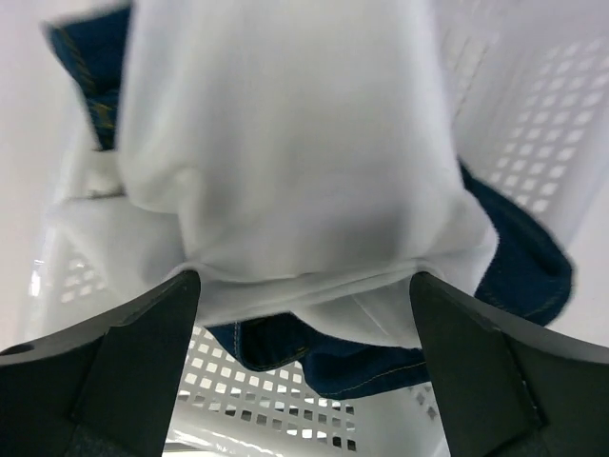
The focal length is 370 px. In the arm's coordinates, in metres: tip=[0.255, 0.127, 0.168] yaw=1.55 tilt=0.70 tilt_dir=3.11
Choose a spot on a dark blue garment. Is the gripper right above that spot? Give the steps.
Dark blue garment: pixel (527, 278)
Going straight down, the gripper lands at: (303, 280)
Gap right in the image: about 0.114 m
Gap up in the image: about -0.012 m
Image right, in the arm's axes = (cos(yaw), sin(yaw)) = (cos(1.55), sin(1.55)) = (0.021, 1.000)
Image up, in the arm's axes = (-sin(yaw), cos(yaw)) = (-1.000, 0.021)
Move = gap right * image right + gap up * image up = 0.114 * (0.021, 1.000) + (-0.012) * (-1.000, 0.021) = (0.014, 0.114) m
Target = tip + move = (0.255, 0.127) + (0.014, 0.114) = (0.269, 0.241) m
Length of the move = sqrt(0.014^2 + 0.114^2) = 0.115 m
Lined up (within 0.02 m)? 0.115 >= 0.02, so no
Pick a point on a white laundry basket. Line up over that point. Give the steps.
White laundry basket: pixel (527, 61)
Going straight down, the gripper lands at: (303, 280)
Gap right in the image: about 0.155 m
Gap up in the image: about 0.116 m
Image right, in the arm's axes = (cos(yaw), sin(yaw)) = (cos(1.55), sin(1.55)) = (0.021, 1.000)
Image up, in the arm's axes = (-sin(yaw), cos(yaw)) = (-1.000, 0.021)
Move = gap right * image right + gap up * image up = 0.155 * (0.021, 1.000) + 0.116 * (-1.000, 0.021) = (-0.113, 0.157) m
Target = tip + move = (0.255, 0.127) + (-0.113, 0.157) = (0.142, 0.284) m
Length of the move = sqrt((-0.113)^2 + 0.157^2) = 0.193 m
Lined up already (within 0.02 m)? 0.193 >= 0.02, so no
